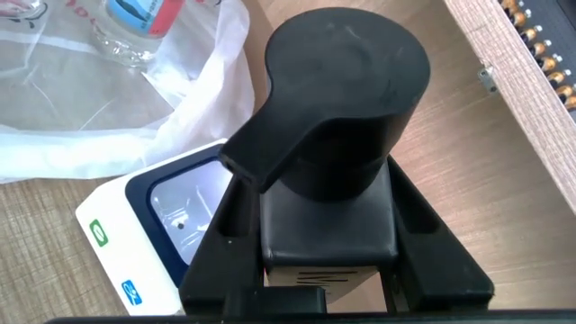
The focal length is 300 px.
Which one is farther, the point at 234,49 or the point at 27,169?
the point at 234,49

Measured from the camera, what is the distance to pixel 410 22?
0.315m

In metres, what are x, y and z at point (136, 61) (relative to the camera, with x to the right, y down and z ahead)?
(-0.149, -0.102, 0.296)

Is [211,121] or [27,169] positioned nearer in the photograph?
[27,169]

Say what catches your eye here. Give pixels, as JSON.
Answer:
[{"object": "black round-topped container", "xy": [346, 81]}]

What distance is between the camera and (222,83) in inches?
11.30

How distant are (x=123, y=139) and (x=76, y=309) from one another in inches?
4.65

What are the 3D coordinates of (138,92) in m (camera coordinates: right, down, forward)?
(-0.142, -0.068, 0.285)

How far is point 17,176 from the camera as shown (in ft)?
0.619

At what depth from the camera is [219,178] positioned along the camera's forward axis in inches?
9.07

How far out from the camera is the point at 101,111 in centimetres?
25.7

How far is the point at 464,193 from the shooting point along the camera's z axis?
0.324m

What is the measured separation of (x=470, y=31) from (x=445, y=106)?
3.62 inches

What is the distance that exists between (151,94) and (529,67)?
32.3 centimetres

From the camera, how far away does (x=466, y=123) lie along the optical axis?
1.008 feet

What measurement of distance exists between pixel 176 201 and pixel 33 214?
0.315ft

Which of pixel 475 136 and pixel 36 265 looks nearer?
pixel 36 265

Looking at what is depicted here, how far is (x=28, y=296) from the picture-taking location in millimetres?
182
